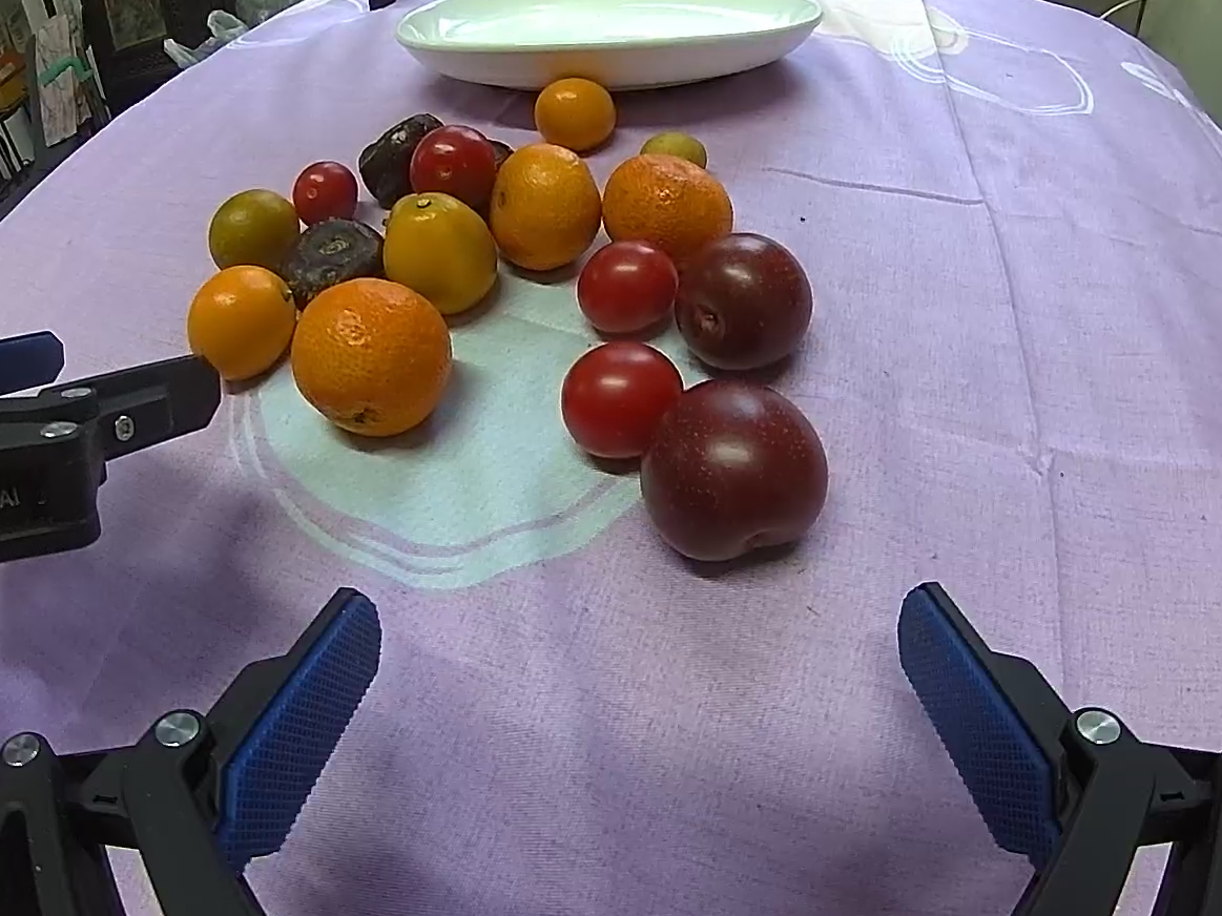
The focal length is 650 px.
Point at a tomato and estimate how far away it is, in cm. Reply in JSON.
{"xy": [618, 389], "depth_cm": 15.5}
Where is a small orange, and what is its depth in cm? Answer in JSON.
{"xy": [373, 351], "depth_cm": 15.0}
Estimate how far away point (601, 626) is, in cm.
13.9
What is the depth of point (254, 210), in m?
0.209
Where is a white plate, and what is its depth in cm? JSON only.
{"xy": [670, 42], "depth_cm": 24.9}
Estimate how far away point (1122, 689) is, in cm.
11.5
